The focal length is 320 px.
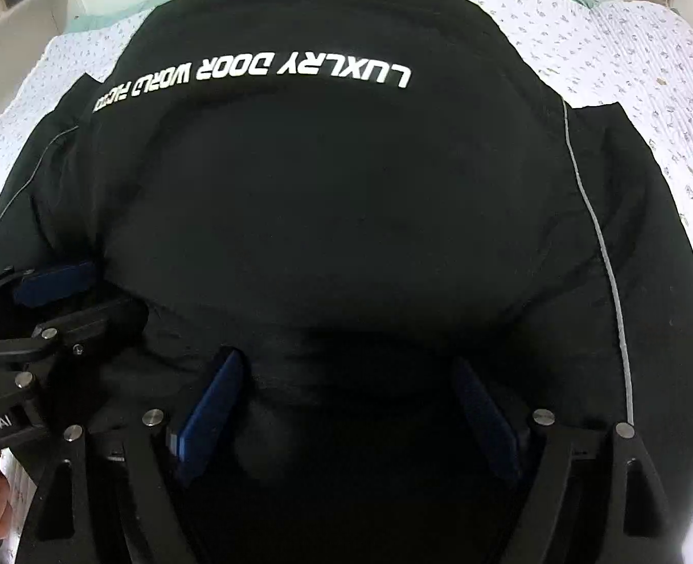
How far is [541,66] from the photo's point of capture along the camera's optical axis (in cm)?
24.0

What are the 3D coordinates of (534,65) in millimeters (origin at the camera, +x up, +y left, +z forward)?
(238, -210, 241)

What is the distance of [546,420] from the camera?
6.6cm

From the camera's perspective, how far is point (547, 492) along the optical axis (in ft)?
0.150

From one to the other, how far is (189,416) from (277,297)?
0.055m

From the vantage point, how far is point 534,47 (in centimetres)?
25.8

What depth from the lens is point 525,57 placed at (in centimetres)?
24.9

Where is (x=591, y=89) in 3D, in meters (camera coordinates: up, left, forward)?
(0.207, -0.269, 0.216)

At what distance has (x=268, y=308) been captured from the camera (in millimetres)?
115

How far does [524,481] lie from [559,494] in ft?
0.040

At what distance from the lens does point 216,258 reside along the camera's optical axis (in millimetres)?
117

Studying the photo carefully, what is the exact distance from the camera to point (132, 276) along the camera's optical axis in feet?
0.426
